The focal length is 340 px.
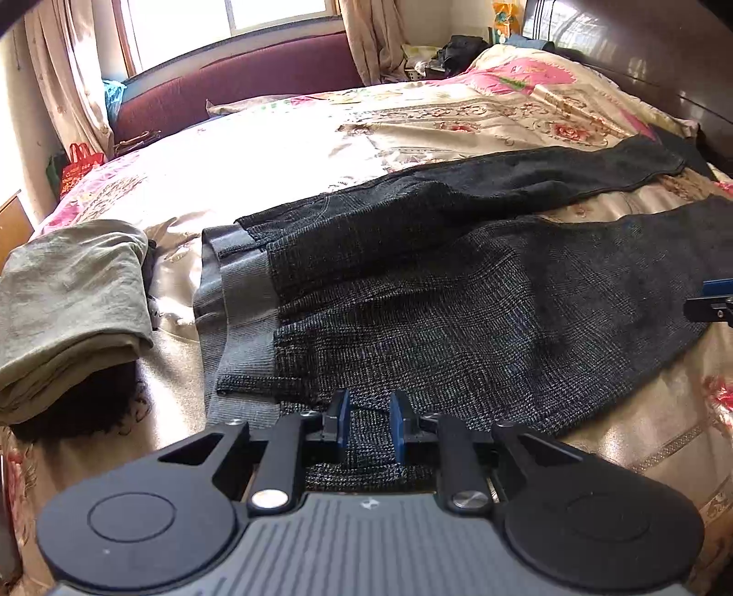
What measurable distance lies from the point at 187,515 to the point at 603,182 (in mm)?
551

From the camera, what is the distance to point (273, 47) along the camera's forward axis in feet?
5.017

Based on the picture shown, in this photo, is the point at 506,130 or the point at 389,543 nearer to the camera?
the point at 389,543

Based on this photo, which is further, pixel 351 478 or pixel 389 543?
pixel 351 478

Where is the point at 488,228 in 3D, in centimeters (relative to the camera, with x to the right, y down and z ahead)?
(10.5, -7.6, 27.6)

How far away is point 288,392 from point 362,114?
70.6 centimetres

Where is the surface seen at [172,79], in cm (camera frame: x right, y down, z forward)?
(-122.1, -149.3, 151.7)

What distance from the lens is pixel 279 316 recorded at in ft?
0.741

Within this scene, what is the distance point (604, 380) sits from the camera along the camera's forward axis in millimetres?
170

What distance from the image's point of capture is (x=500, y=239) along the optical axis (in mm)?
266

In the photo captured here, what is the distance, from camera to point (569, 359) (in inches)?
7.41

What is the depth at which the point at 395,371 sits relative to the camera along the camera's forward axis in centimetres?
19.5

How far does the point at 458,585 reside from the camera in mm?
38

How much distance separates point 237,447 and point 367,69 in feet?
7.321

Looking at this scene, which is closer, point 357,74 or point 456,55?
point 456,55

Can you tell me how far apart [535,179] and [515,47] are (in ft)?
3.507

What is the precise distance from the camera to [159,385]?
20.7cm

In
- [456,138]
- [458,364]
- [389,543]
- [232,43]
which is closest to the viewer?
[389,543]

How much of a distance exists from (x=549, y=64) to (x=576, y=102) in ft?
0.834

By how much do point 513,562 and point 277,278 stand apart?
22.5 centimetres

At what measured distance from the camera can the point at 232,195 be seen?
425 mm

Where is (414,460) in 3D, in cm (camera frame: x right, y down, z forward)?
(1.4, 4.2, 9.4)

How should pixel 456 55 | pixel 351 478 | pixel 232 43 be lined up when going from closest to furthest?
pixel 351 478
pixel 456 55
pixel 232 43
